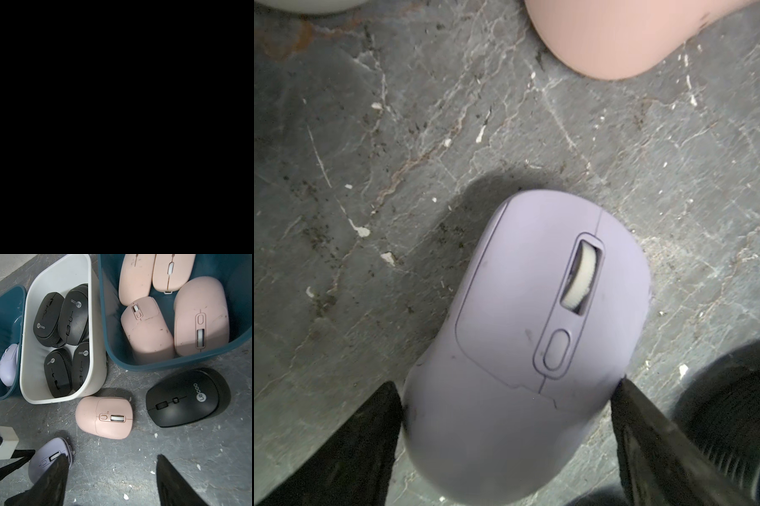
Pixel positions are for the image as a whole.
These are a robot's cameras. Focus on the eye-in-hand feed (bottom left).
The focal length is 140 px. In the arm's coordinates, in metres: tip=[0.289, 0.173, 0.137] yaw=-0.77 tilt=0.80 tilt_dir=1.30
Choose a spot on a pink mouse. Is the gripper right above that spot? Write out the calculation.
Pink mouse: at (104, 417)
Spot straight below the gripper: (152, 435)
Offset right in the image ≈ -0.061 m
Offset up in the image ≈ 0.024 m
Image right, in the arm's axes = (cos(yaw), sin(yaw)) = (cos(-0.77), sin(-0.77)) = (0.718, -0.696)
Image up, in the arm's axes = (-sin(yaw), cos(yaw)) = (0.696, 0.718)
Move = offset right × image right + offset up × image up = -0.061 × (0.718, -0.696) + 0.024 × (0.696, 0.718) = (-0.027, 0.060) m
Goal = tip + move = (0.289, 0.173) + (-0.027, 0.060) = (0.262, 0.233) m
Distance to move = √((-0.027)² + 0.060²) = 0.066 m
Lined up (within 0.02 m)? 0.066 ≥ 0.02, so no
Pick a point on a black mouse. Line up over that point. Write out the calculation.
Black mouse: at (187, 398)
Spot straight below the gripper: (152, 435)
Offset right in the image ≈ 0.050 m
Offset up in the image ≈ 0.047 m
Image right, in the arm's axes = (cos(yaw), sin(yaw)) = (cos(-0.77), sin(-0.77)) = (0.718, -0.696)
Image up, in the arm's axes = (-sin(yaw), cos(yaw)) = (0.696, 0.718)
Move = offset right × image right + offset up × image up = 0.050 × (0.718, -0.696) + 0.047 × (0.696, 0.718) = (0.069, -0.001) m
Goal = tip + move = (0.289, 0.173) + (0.069, -0.001) = (0.358, 0.172) m
Distance to move = √(0.069² + (-0.001)²) = 0.069 m
Already lined up (within 0.02 m)? 0.069 ≥ 0.02, so no
